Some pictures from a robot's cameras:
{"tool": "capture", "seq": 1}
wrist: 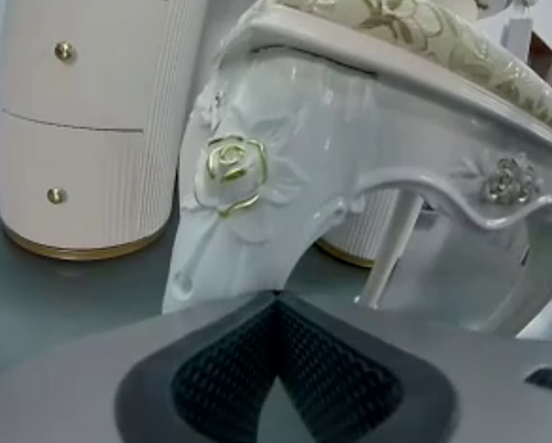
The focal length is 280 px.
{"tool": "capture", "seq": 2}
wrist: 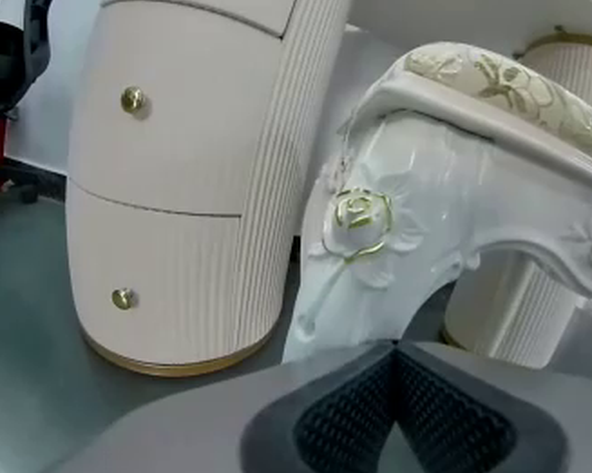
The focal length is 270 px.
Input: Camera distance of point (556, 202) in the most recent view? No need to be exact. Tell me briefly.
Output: I'd estimate 0.09m.
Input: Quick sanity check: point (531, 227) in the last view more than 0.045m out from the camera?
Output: Yes.
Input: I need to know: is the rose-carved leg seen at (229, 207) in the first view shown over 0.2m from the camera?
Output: No.
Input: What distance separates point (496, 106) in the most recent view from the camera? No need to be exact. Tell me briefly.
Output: Its depth is about 0.09m.
